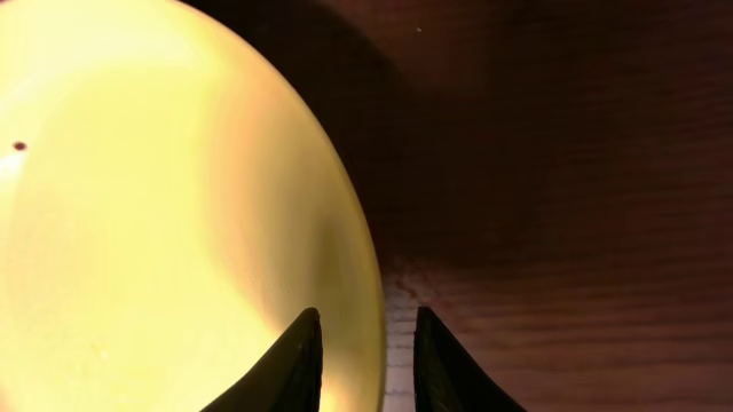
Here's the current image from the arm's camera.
camera to the surface at (97, 82) distance pls
Answer: Approx. 12 centimeters
Range to the surface at (173, 112)?
Answer: Approx. 12 centimeters
Determine whether the surface at (158, 104) is positioned at a distance of less than 20 centimeters from the camera.
Answer: Yes
the depth at the surface at (728, 298)?
Answer: Approx. 13 centimeters
camera to the surface at (621, 57) distance pls
Answer: Approx. 13 centimeters
Can you tell how far the surface at (504, 307) is from the camera?
Answer: Approx. 14 centimeters
Depth reading at the surface at (403, 102)?
Answer: Approx. 13 centimeters
